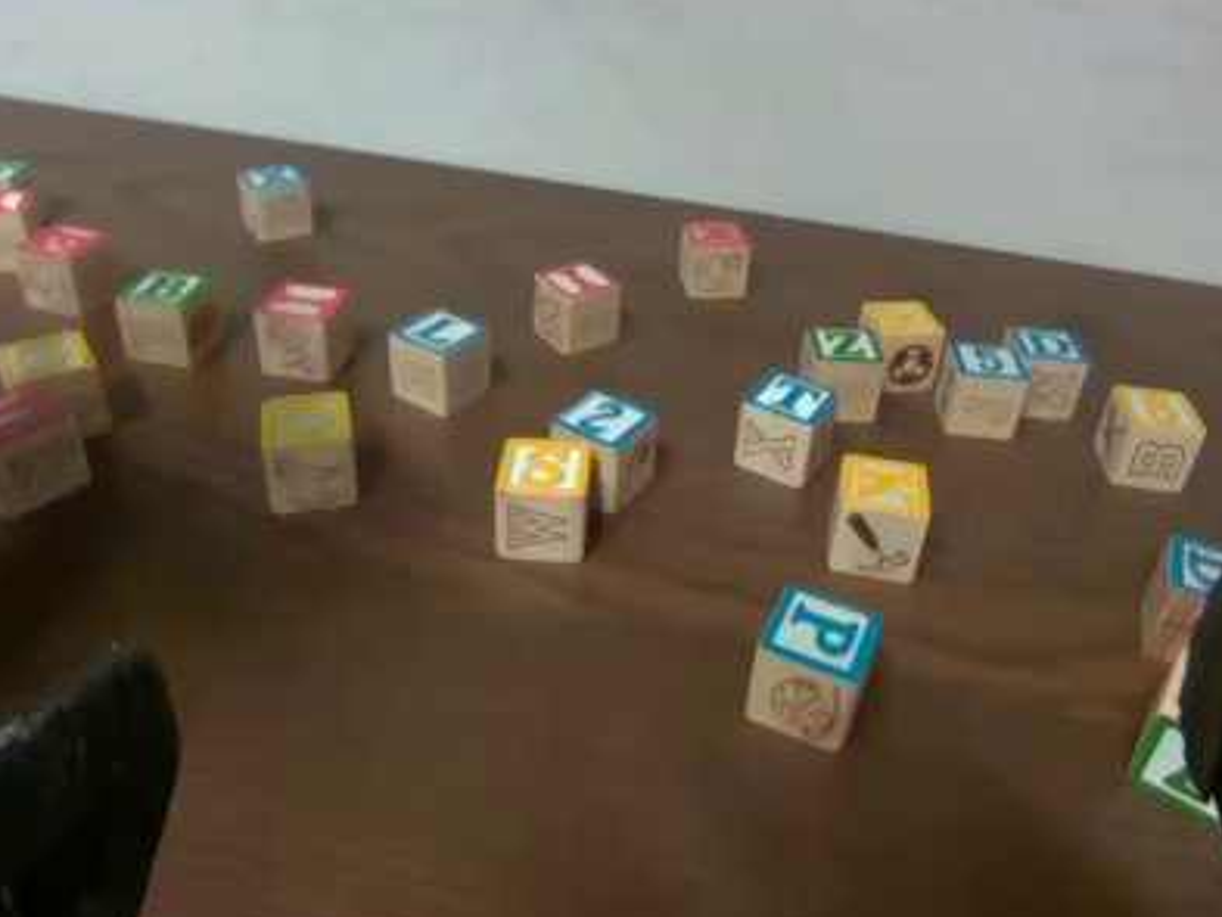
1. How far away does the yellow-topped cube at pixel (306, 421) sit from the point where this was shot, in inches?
Estimated at 13.9 in.
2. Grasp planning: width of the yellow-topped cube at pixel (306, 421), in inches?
Around 1.2 in, I'd say.
